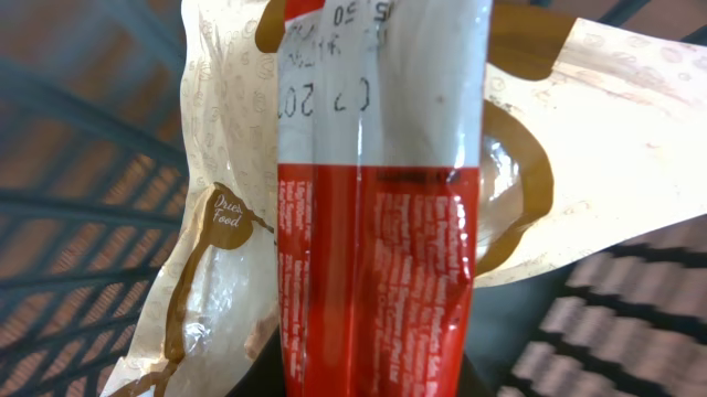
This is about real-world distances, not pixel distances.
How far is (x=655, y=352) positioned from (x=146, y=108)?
0.843ft

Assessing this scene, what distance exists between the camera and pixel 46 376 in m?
0.19

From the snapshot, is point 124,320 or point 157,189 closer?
point 157,189

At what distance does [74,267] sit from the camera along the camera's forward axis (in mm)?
158

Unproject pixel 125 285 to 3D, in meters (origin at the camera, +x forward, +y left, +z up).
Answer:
(0.203, 0.130, -0.049)

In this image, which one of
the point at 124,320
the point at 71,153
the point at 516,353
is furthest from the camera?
the point at 516,353

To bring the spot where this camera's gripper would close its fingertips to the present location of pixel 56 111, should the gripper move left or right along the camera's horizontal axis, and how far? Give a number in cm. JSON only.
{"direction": "left", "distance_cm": 9.1}

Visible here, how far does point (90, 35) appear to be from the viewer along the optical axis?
105 millimetres

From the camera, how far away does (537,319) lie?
256 mm

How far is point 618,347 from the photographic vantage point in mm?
191

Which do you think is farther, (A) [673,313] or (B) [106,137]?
(A) [673,313]

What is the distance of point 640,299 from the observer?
0.20m

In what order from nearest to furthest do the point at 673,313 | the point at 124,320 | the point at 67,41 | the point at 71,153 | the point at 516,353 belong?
the point at 67,41, the point at 71,153, the point at 673,313, the point at 124,320, the point at 516,353

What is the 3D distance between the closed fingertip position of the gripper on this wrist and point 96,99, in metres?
0.11

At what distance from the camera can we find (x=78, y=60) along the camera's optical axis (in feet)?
0.35

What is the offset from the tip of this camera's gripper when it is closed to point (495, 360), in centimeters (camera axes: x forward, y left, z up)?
(16.4, -10.4, -8.3)

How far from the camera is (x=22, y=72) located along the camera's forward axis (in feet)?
0.31

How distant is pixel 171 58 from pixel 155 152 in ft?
0.15

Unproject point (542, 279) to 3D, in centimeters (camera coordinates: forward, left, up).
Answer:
(26.8, -14.1, -6.0)

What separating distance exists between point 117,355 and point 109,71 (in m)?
0.21

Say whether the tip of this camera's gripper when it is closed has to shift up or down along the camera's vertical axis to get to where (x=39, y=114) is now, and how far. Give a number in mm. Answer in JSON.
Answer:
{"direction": "up", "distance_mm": 59}

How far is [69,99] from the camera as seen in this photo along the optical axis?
0.11m

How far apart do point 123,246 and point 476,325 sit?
23.8 centimetres

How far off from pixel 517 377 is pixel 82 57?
0.28 m

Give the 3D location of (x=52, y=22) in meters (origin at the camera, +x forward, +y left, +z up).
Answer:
(0.095, 0.081, 0.047)

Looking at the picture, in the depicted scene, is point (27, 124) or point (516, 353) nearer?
point (27, 124)
